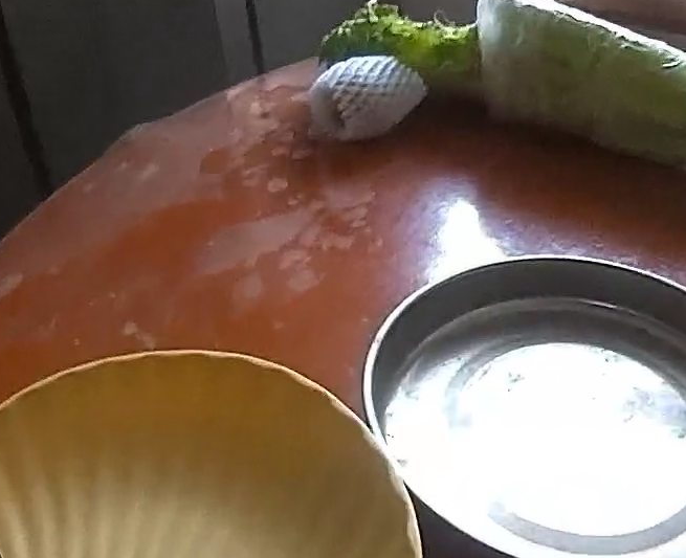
1. Distance of point x=153, y=528 from the lens?
6.6 in
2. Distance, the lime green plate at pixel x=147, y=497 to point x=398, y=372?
Not in frame
3. point x=654, y=405 further from lens than point x=295, y=365
No
4. Point to the steel plate.
x=580, y=414
5. Any yellow shell-shaped plate in view?
Yes
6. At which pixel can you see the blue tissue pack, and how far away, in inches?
Can't see any blue tissue pack
